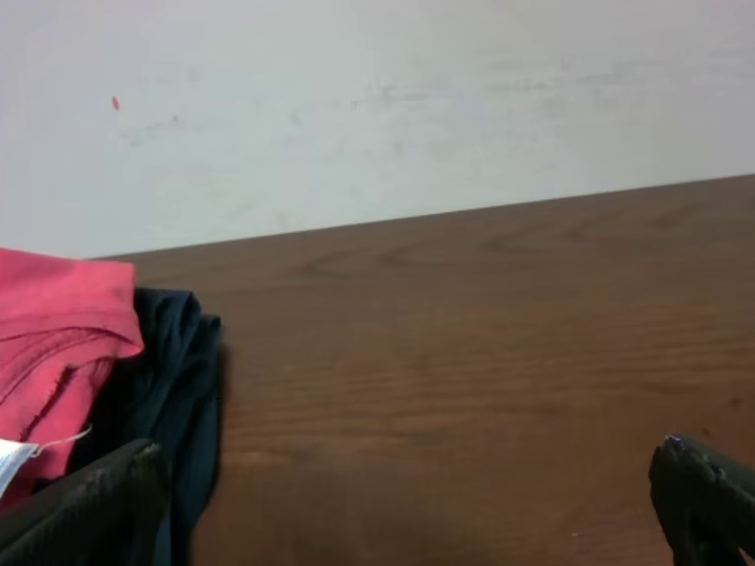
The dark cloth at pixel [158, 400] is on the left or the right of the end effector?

left

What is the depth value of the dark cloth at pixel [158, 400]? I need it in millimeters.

Maybe 299 mm.

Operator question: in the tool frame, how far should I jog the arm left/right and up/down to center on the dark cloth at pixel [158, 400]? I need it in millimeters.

It's 149 mm to the left and 121 mm down.

